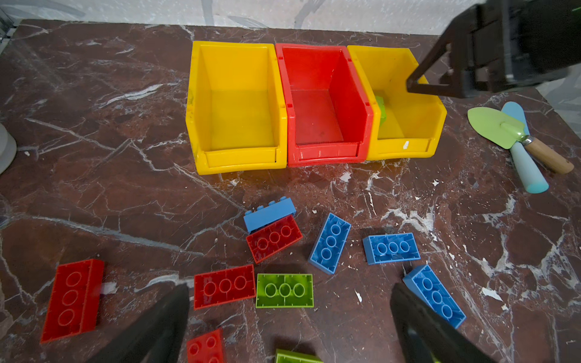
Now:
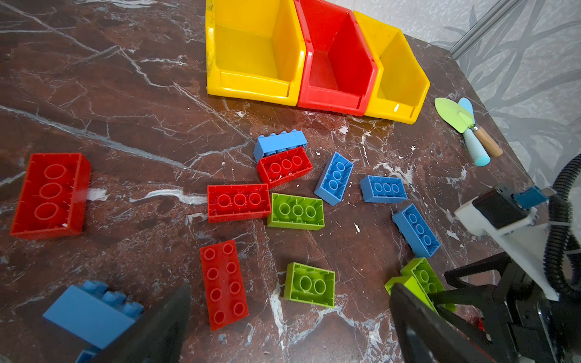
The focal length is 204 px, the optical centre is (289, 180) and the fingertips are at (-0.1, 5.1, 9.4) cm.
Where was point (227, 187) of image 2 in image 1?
[213, 274]
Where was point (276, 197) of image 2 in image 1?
[262, 278]
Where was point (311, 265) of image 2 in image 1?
[302, 349]
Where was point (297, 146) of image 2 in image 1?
[286, 216]
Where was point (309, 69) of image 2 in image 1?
[293, 131]
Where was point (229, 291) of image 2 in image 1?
out of view
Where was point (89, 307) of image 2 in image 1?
out of view
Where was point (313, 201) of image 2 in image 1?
[302, 276]
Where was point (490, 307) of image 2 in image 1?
out of view
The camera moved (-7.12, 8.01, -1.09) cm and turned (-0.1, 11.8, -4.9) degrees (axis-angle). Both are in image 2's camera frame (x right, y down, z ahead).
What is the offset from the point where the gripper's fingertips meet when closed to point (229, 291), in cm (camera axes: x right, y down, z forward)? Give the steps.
Match in image 1: out of view, so can't triangulate
Depth ≈ 18.1 cm
Right of the camera ≈ -5.4 cm
Down from the camera ≈ 9.2 cm
Offset = (right, down, depth) - fingertips = (-5.4, 9.2, 18.1) - (-0.1, 5.1, 9.4) = (-5.3, 4.1, 8.7) cm
If I closed now, would that point be between the fingertips? no
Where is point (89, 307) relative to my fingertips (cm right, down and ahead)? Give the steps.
Match in image 1: out of view, so can't triangulate
Depth ≈ 13.8 cm
Right of the camera ≈ -13.6 cm
Down from the camera ≈ 8.0 cm
Offset = (right, down, depth) - fingertips = (-13.6, 8.0, 13.8) - (-0.1, 5.1, 9.4) = (-13.5, 2.9, 4.4) cm
If I closed now, would that point be between the fingertips? no
